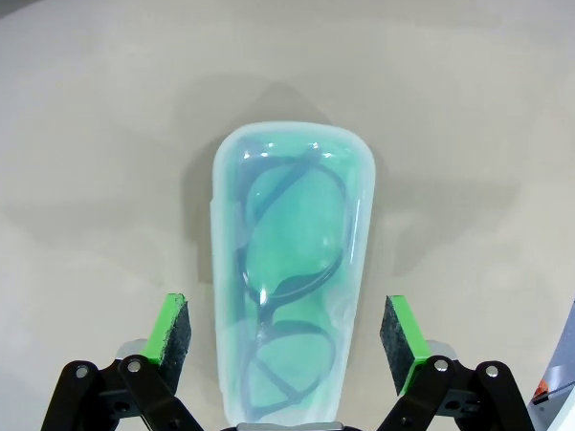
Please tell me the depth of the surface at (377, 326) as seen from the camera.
Roughly 18.0 centimeters.

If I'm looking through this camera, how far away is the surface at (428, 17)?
Roughly 13.0 centimeters.

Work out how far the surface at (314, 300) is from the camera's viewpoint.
Roughly 16.5 centimeters.

